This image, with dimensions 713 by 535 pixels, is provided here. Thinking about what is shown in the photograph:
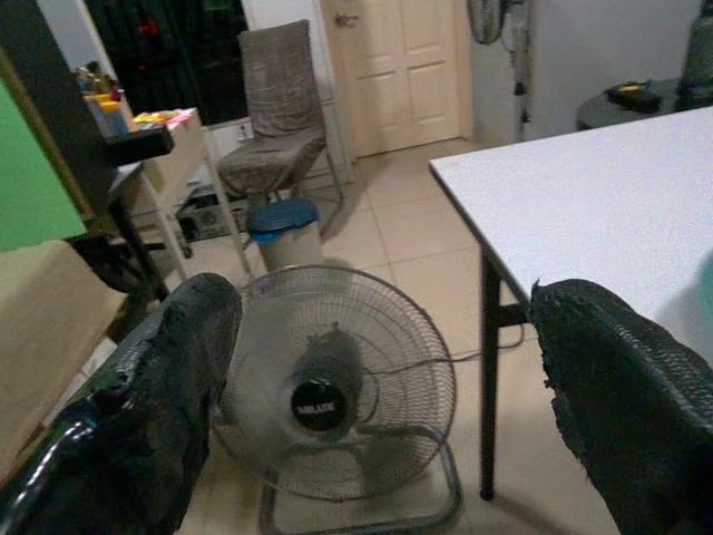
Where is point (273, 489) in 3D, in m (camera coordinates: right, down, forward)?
(-0.175, 0.477, 0.962)

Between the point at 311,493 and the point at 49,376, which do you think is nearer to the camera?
the point at 49,376

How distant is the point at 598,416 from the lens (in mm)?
76

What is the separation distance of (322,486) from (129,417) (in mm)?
910

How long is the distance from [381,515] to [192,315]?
36.55 inches

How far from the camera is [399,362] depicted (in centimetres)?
73.9

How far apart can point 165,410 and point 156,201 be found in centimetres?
94.5

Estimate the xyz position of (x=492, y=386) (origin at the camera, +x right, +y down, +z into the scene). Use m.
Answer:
(0.209, 0.186, 0.696)

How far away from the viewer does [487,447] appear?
779 mm

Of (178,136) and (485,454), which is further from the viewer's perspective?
(178,136)

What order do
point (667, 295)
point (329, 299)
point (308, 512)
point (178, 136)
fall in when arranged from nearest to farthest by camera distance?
point (667, 295) → point (329, 299) → point (308, 512) → point (178, 136)

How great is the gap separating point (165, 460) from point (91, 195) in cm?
66.1

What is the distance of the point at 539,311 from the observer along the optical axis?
9.4cm

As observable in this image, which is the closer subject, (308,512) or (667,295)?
(667,295)

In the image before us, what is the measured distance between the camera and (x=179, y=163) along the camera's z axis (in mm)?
1087

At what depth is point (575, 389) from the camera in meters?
0.08

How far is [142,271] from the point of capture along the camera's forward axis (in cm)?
90.7

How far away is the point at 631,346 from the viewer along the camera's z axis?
0.223 feet

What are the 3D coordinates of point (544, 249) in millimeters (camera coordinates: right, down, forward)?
(150, -12, 362)

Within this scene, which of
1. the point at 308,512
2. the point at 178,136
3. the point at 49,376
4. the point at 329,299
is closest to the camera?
the point at 49,376

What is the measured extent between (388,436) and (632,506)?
0.79m

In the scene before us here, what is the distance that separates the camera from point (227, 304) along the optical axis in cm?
9.5

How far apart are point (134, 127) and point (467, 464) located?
3.337ft
